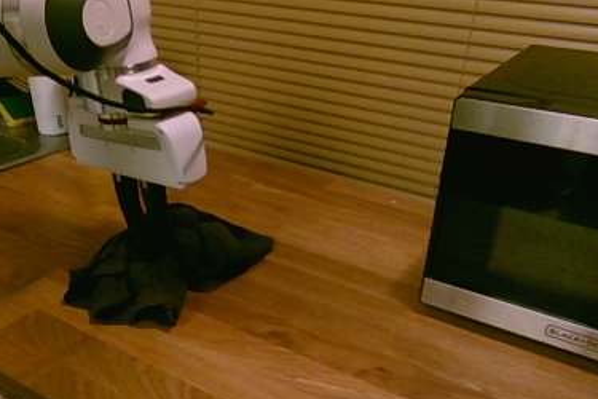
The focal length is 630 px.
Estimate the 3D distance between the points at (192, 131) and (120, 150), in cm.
10.2
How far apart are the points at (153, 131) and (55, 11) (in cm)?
15.6
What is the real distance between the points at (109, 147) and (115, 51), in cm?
14.2
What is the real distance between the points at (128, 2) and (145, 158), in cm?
15.5
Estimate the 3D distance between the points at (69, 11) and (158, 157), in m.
0.173
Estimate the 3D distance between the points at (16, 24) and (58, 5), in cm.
4.2
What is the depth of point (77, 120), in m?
0.726
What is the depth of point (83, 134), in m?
0.731
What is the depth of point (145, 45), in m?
0.635
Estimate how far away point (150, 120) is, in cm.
62.3
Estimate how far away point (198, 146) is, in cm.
64.2
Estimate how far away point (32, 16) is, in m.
0.520
